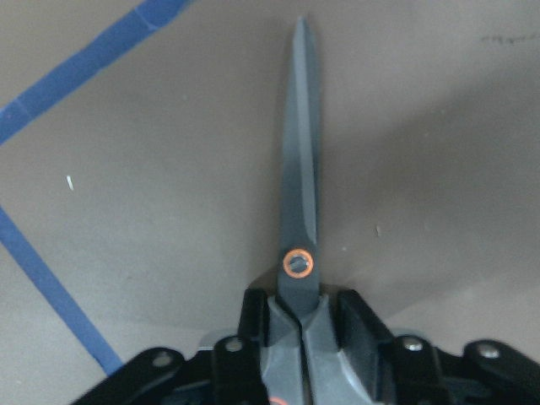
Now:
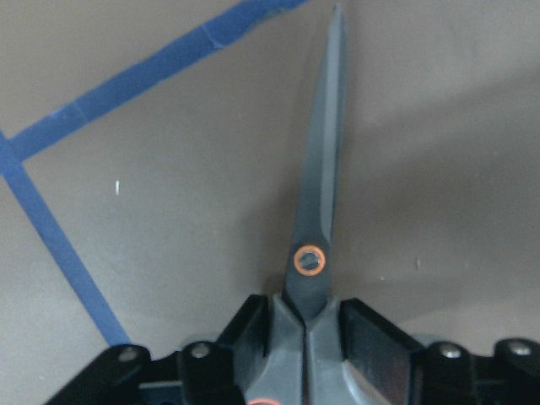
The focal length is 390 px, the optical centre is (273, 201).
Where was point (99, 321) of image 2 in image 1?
[69, 320]
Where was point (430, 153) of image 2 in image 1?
[378, 117]
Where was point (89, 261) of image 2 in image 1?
[51, 260]
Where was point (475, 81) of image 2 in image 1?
[414, 40]
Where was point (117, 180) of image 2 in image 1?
[68, 176]
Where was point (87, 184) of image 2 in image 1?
[39, 182]
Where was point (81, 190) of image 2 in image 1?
[34, 189]
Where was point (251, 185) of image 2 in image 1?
[203, 167]
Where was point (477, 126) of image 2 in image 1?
[421, 85]
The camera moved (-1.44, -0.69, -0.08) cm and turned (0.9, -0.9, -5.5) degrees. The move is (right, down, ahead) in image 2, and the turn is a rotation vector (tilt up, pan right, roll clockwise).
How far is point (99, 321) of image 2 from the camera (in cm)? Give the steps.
Match in image 1: (69, 320)
Lens distortion: small
With the camera's turn undone = (69, 320) rotated by (-0.9, 0.9, 5.5) degrees = (65, 306)
Parallax in x = 65 - 99 = -34 px
Pixels from centre = 65 - 273 = -208 px
Depth = (focal length * move right - pixels from centre * move ahead) / parallax = (390 * (-1.44) - (-208) * (-0.08)) / (-34) = (-561.6 - 16.64) / (-34) = -578.24 / (-34) = 17.0 cm
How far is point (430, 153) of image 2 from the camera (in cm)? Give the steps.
Match in image 1: (378, 117)
Lens distortion: small
With the camera's turn undone = (378, 117) rotated by (-0.9, 0.9, 5.5) degrees = (392, 134)
Parallax in x = 392 - 430 = -38 px
Pixels from centre = 392 - 273 = 119 px
Depth = (focal length * move right - pixels from centre * move ahead) / parallax = (390 * (-1.44) - 119 * (-0.08)) / (-38) = (-561.6 - (-9.52)) / (-38) = -552.08 / (-38) = 14.5 cm
